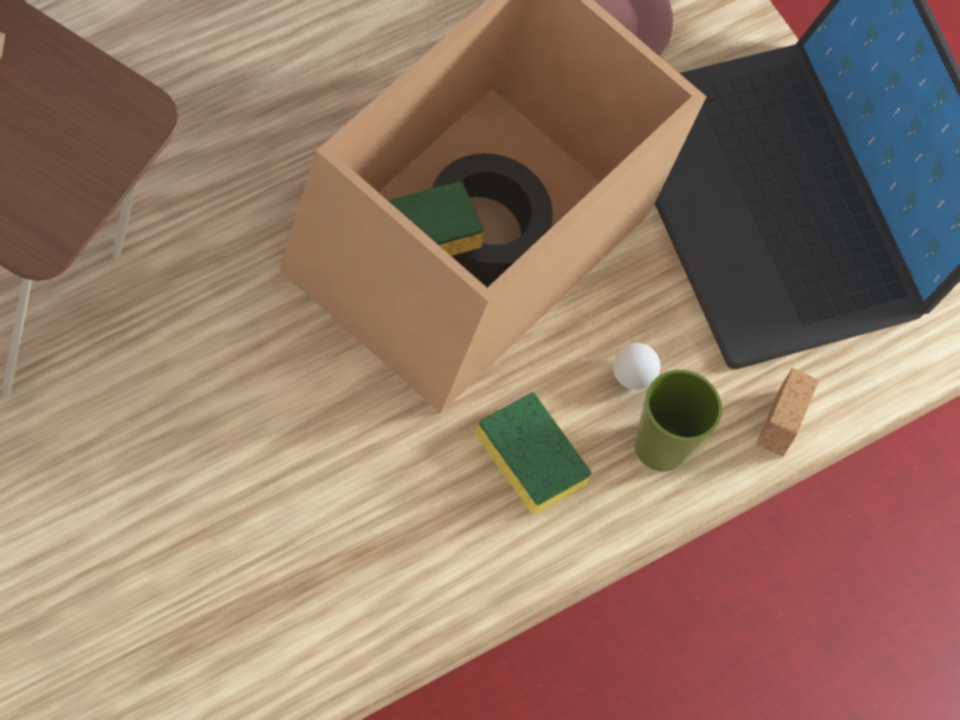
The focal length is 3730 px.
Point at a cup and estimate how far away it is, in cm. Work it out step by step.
Pixel: (676, 418)
Endpoints: (637, 453), (707, 380)
Size in the image = √((707 − 637)² + (453 − 380)²) = 101 px
Real size ≈ 9.5 cm
Distance from the camera = focal length × real size / size in the image = 3730 × 9.5 / 101 = 350.8 cm
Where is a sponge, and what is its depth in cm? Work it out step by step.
Pixel: (533, 452)
Endpoints: (502, 409), (564, 496)
Size in the image = √((564 − 502)² + (496 − 409)²) = 107 px
Real size ≈ 9.8 cm
Distance from the camera = focal length × real size / size in the image = 3730 × 9.8 / 107 = 341.6 cm
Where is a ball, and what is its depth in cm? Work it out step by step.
Pixel: (636, 366)
Endpoints: (613, 366), (659, 366)
Size in the image = 659 − 613 = 46 px
Real size ≈ 4.2 cm
Distance from the camera = focal length × real size / size in the image = 3730 × 4.2 / 46 = 340.6 cm
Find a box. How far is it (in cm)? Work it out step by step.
Pixel: (787, 412)
Endpoints: (771, 450), (804, 373)
Size in the image = √((804 − 771)² + (450 − 373)²) = 84 px
Real size ≈ 7.7 cm
Distance from the camera = focal length × real size / size in the image = 3730 × 7.7 / 84 = 341.9 cm
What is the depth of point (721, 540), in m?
4.086
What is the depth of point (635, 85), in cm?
336.1
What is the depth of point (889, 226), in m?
3.526
